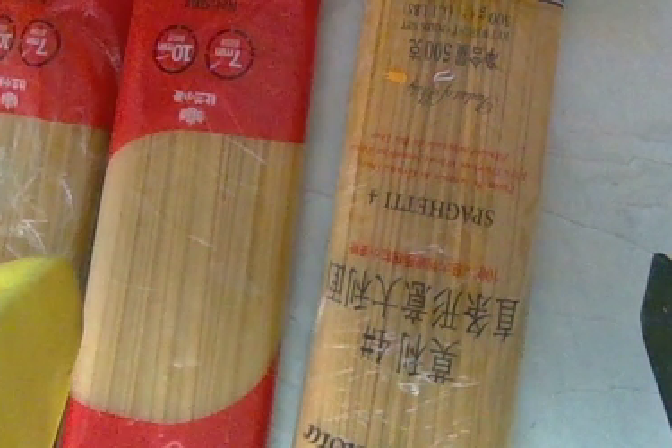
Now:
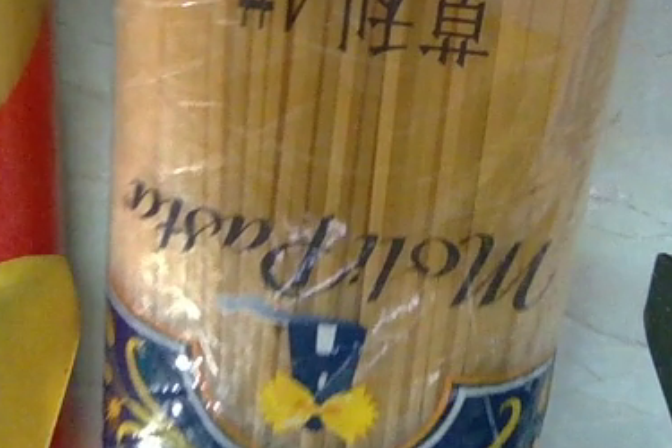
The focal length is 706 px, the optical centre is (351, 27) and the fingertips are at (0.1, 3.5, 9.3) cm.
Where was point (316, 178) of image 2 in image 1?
[385, 429]
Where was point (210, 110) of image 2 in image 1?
[345, 392]
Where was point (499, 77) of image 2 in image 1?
[458, 391]
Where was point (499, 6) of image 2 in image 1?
[458, 360]
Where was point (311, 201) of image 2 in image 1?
[382, 440]
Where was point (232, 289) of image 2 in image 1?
out of view
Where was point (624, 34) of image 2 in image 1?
[522, 380]
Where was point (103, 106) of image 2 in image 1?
[294, 391]
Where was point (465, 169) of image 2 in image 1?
[445, 430]
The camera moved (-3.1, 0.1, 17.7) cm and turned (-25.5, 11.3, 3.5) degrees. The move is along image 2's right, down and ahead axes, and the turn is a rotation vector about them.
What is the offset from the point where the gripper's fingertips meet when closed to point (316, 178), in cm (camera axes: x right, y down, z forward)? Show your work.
Match in image 1: (385, 429)
Lens distortion: small
With the camera's turn undone = (385, 429) rotated by (25.5, -11.3, -3.5) degrees = (260, 81)
Shift in y = 81 - 178 = -97 px
Pixels from centre = 81 - 27 = 54 px
Depth = (focal length × move down - pixels from centre × move ahead) / shift = (706 × 0.1 - 54 × 17.7) / (-97) = (70.6 - 955.8) / (-97) = -885.2 / (-97) = 9.1 cm
Right of the camera = (x - centre x) × depth / focal length = (316 - 351) × 9.1 / 706 = -0.5 cm
Down from the camera = (y - centre y) × depth / focal length = (178 - 27) × 9.1 / 706 = 1.9 cm
Offset = (right, down, depth) - fingertips = (-0.5, 1.9, 9.1) - (0.1, 3.5, 9.3) = (-0.6, -1.6, -0.2) cm
Is that point where the fingertips would close? maybe
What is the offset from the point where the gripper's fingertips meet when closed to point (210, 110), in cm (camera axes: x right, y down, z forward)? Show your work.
Match in image 1: (345, 392)
Lens distortion: too large to triangulate
Depth by eye ≈ 9.9 cm
Right of the camera = (x - centre x) × depth / focal length = (210 - 351) × 9.9 / 706 = -2.0 cm
Down from the camera = (y - centre y) × depth / focal length = (110 - 27) × 9.9 / 706 = 1.2 cm
Offset = (right, down, depth) - fingertips = (-2.0, 1.2, 9.9) - (0.1, 3.5, 9.3) = (-2.1, -2.3, 0.6) cm
Is that point where the fingertips would close? no
